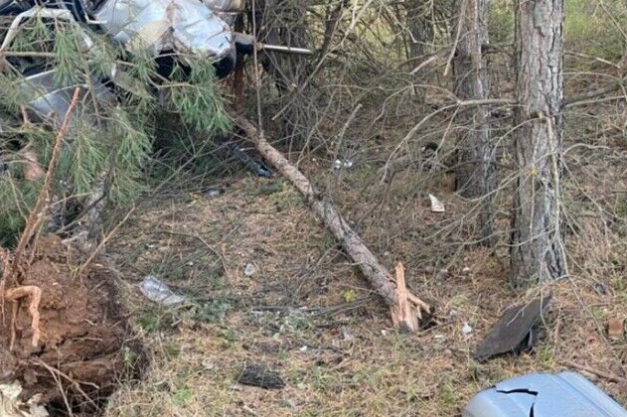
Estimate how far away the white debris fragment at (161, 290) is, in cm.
456.6
